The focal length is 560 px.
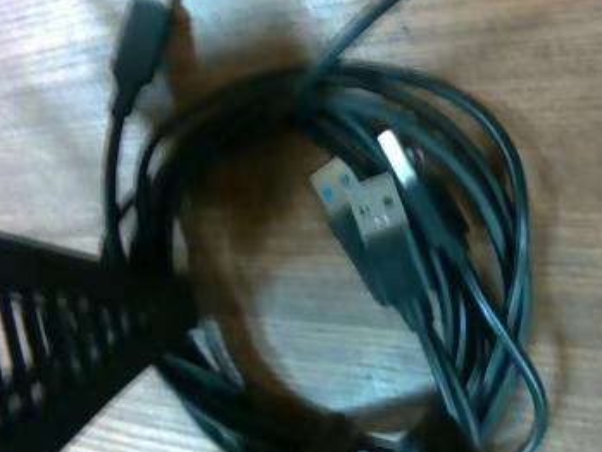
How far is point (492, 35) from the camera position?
12.6 cm

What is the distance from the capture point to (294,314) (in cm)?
17.1

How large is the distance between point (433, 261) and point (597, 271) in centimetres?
3.9

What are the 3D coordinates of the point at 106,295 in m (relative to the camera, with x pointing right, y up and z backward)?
(-0.048, -0.018, -0.151)

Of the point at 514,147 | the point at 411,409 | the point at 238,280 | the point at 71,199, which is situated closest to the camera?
the point at 514,147

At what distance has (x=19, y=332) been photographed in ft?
0.43

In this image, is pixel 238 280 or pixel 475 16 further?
pixel 238 280

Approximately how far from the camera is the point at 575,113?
0.12m

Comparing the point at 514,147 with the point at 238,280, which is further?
the point at 238,280

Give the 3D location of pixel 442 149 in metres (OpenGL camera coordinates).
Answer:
(0.034, 0.018, -0.131)

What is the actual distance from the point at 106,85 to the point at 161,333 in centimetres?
8.4

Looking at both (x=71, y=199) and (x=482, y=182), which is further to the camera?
(x=71, y=199)

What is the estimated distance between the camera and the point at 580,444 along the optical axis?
13.1 centimetres

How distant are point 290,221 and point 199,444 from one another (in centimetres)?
9.3

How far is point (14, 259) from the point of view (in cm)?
13.1

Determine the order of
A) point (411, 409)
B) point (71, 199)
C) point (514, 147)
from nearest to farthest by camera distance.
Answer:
1. point (514, 147)
2. point (411, 409)
3. point (71, 199)

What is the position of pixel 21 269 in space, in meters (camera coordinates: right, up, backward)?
(-0.059, -0.010, -0.132)

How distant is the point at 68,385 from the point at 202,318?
0.06 meters

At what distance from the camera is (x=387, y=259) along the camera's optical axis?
0.13 m

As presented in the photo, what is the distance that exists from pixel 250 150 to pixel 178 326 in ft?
0.18

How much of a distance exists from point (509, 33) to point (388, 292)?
2.65 inches

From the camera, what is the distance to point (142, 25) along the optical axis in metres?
0.17

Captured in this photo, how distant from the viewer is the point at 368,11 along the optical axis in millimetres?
141
